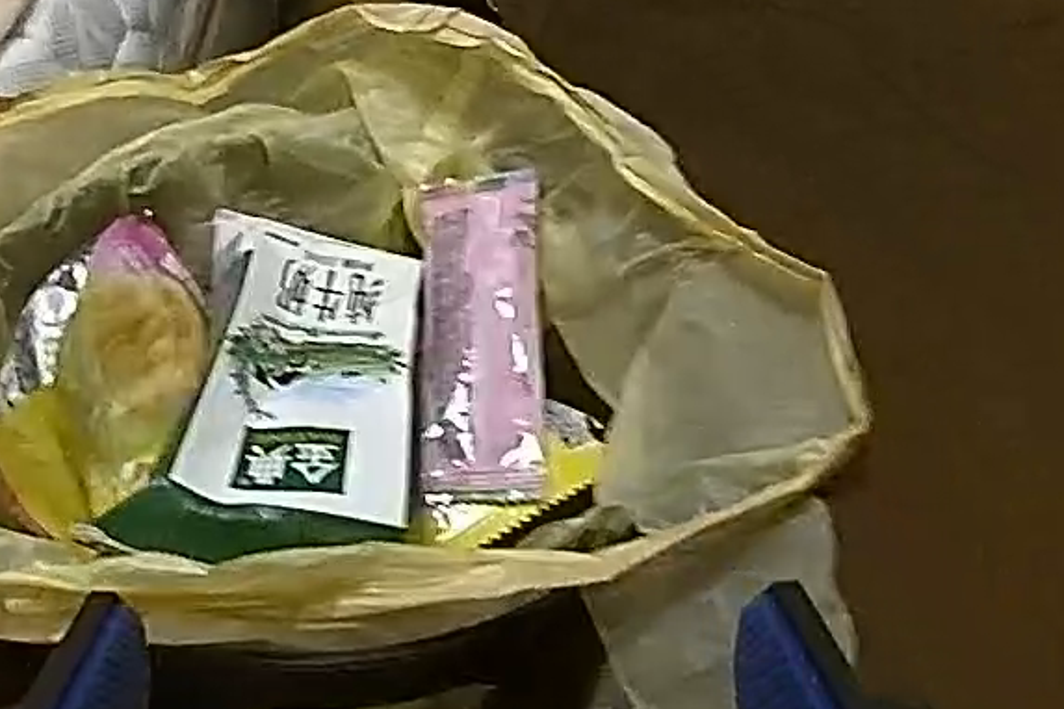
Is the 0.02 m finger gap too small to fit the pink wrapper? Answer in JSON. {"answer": true}
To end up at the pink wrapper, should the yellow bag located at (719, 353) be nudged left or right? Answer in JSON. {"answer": "left"}
